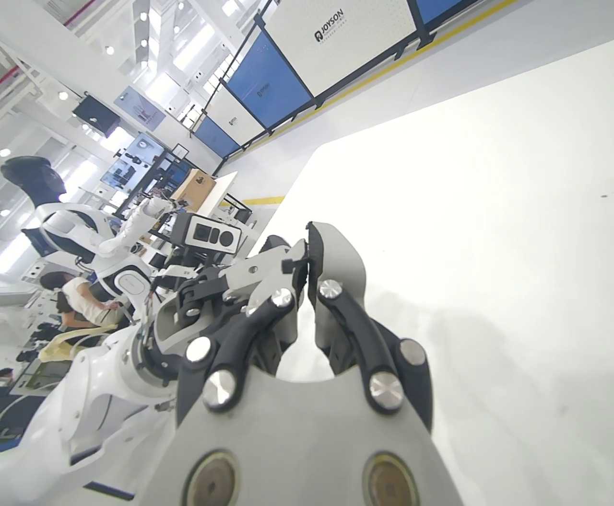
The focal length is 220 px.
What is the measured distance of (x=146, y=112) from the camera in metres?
3.99

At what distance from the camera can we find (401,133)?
0.42 metres

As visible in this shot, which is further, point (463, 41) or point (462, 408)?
point (463, 41)

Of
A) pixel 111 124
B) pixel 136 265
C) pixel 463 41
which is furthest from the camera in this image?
pixel 111 124

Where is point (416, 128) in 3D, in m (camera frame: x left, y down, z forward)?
(-0.177, -0.207, 0.404)

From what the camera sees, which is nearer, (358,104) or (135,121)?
(358,104)

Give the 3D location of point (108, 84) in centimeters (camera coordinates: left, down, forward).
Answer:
(357.7, -254.8, 355.1)

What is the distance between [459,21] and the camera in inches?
68.16

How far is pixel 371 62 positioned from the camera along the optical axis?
2267 millimetres

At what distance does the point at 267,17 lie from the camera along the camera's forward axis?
2378 millimetres

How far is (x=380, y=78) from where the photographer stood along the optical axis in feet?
7.10

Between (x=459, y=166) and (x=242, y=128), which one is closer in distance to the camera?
(x=459, y=166)

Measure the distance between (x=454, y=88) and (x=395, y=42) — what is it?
1.09 m

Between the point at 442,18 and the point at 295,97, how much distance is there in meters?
1.83

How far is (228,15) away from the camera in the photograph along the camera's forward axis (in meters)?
3.66

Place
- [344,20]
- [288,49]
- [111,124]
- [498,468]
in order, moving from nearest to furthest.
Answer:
[498,468], [344,20], [288,49], [111,124]

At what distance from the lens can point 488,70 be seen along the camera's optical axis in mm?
1299

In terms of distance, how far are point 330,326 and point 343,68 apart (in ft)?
10.02

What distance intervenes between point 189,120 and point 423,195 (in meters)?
5.66

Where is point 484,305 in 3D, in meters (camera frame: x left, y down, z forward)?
(-0.155, 0.066, 0.204)

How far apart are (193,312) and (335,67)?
3.04 m

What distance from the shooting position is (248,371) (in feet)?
0.20

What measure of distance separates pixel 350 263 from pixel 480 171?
0.28 m
